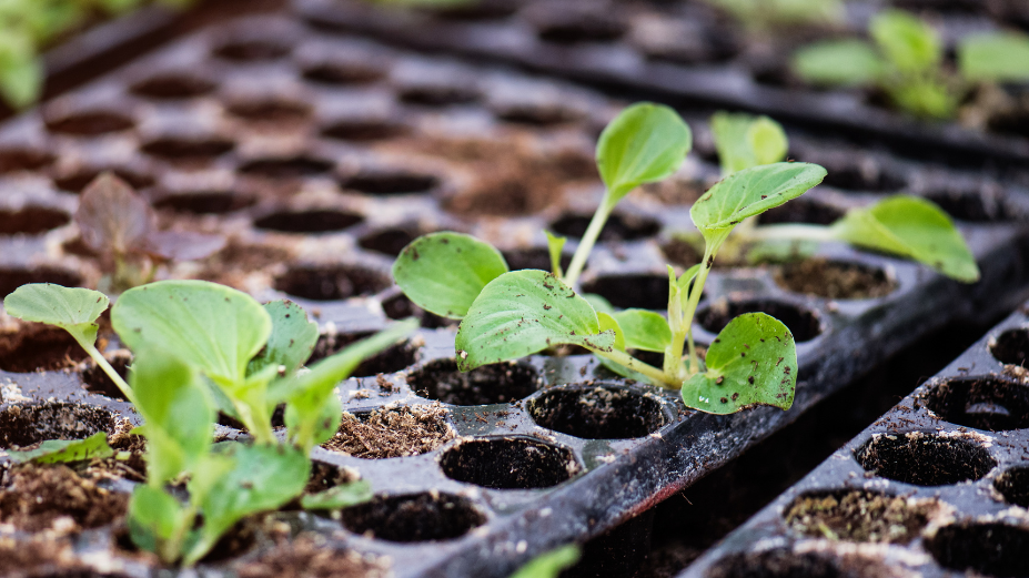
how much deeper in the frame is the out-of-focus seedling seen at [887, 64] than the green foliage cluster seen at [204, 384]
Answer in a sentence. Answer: The depth of the out-of-focus seedling seen at [887, 64] exceeds that of the green foliage cluster seen at [204, 384] by 21.6 centimeters.
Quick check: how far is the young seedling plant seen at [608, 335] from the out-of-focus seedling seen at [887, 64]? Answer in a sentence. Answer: From the young seedling plant seen at [608, 335] to the out-of-focus seedling seen at [887, 64] it is 24.9 centimeters.
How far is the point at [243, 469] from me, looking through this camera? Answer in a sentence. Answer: Relative to the camera, the point at [243, 469] sits at a depth of 30.9 centimeters.
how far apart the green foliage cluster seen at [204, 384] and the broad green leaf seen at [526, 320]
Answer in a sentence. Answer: Between the green foliage cluster seen at [204, 384] and the broad green leaf seen at [526, 320], the distance is 6.2 centimeters.
